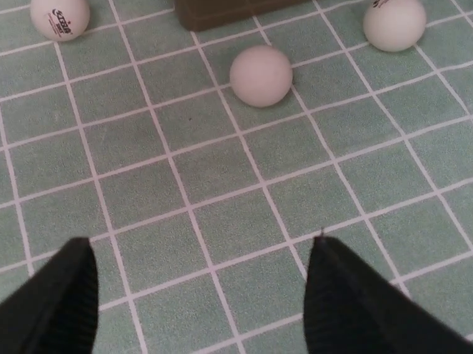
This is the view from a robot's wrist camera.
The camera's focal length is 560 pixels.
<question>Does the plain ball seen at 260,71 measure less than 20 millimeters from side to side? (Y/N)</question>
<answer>N.</answer>
